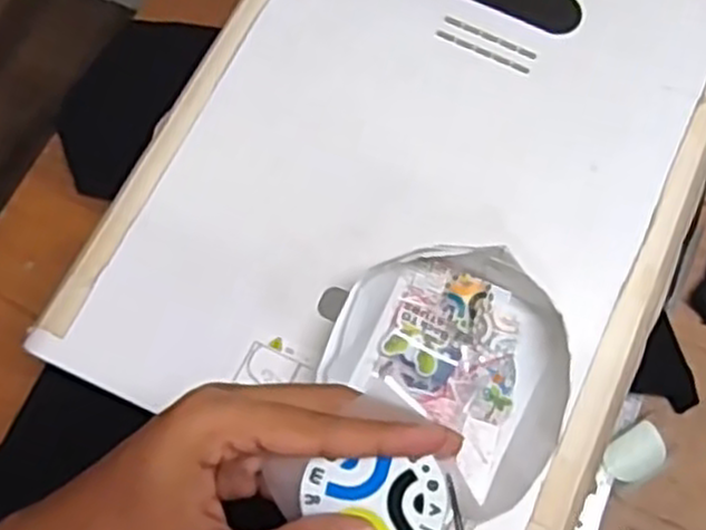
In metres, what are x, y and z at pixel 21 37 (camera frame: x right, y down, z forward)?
(-0.704, -0.489, 1.778)

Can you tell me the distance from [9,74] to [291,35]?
4.313 ft

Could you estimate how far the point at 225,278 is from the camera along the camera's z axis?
601 millimetres

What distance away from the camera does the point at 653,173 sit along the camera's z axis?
0.603 m

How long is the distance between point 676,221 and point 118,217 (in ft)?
1.391

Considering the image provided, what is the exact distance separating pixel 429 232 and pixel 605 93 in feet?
0.608

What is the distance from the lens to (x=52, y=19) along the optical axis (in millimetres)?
1795

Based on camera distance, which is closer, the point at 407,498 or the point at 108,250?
the point at 407,498

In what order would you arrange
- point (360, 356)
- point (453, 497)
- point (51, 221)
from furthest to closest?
point (51, 221), point (360, 356), point (453, 497)

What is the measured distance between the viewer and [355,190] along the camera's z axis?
0.613 metres

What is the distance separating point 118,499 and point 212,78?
1.331ft

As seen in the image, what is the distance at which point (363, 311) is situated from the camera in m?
0.540

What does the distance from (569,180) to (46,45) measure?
1.497m

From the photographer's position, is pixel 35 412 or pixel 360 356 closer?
pixel 360 356

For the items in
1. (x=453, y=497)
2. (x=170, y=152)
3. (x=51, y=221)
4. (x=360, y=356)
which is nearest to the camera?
(x=453, y=497)

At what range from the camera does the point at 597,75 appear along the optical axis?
0.630 m

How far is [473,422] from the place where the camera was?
556 millimetres

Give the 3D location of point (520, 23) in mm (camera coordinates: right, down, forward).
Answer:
(139, -200, 649)

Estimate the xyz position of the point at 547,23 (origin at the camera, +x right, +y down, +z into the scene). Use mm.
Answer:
(161, -200, 647)

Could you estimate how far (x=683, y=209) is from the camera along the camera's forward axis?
1.985 feet

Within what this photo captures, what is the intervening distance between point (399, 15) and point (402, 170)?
5.38 inches

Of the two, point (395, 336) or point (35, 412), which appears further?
point (35, 412)

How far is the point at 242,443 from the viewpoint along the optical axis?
1.021ft
